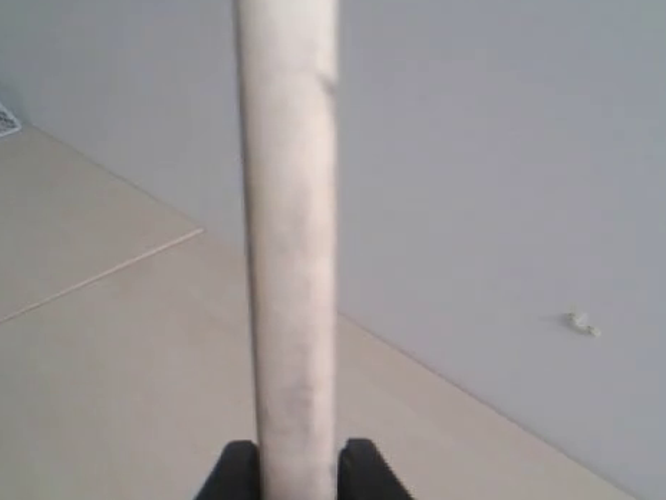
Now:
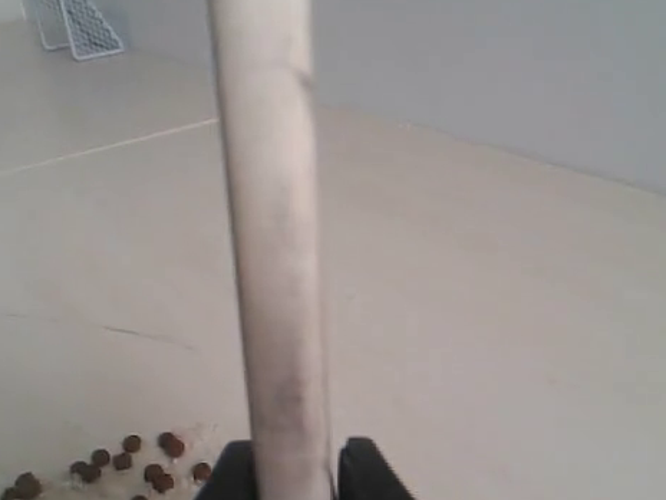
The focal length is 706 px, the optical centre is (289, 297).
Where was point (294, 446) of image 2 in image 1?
moved
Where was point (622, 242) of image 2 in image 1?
[448, 473]
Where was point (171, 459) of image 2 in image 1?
out of view
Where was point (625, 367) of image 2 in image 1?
out of view
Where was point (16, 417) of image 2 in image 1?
out of view
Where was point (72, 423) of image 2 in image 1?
out of view
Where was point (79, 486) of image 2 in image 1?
out of view
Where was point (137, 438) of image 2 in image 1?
out of view
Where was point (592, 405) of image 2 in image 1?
out of view
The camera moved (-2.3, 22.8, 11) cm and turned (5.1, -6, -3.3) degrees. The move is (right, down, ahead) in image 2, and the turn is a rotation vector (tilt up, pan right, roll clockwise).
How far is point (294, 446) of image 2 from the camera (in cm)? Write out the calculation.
Match in image 1: it moved, so can't triangulate
Depth ≈ 9.1 cm
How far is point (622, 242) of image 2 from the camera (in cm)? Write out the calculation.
Match in image 1: (448, 473)
Lens distortion: small
Corrected for the turn = (448, 473) rotated by (-5.1, 6, 3.3) degrees = (521, 560)
Shift in y = 560 − 242 = 318 px
Pixels from centre = 560 − 297 = 263 px
Depth = (focal length × move down − pixels from centre × move ahead) ÷ shift = (706 × 22.8 − 263 × 11) ÷ 318 = (16096.8 − 2893) ÷ 318 = 13203.8 ÷ 318 = 41.5 cm
